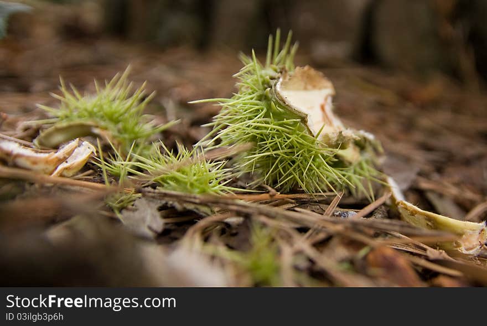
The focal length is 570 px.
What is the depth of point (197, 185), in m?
0.17
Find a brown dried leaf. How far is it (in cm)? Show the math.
Location: (144, 218)
Opposite edges: (126, 208), (162, 229)
Apparent size = sqrt((162 - 126)^2 + (229 - 208)^2) = 42 px
Physical size: about 1.2 cm
Distance = focal length * physical size / apparent size = 570 * 1.2 / 42 = 16.3 cm
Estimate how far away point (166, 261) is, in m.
0.15
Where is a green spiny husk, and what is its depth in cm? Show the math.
Location: (282, 134)
Opposite edges: (236, 76), (370, 197)
Apparent size = sqrt((370 - 236)^2 + (197 - 76)^2) = 181 px
Physical size: about 6.1 cm
Distance = focal length * physical size / apparent size = 570 * 6.1 / 181 = 19.2 cm
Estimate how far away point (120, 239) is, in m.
0.15
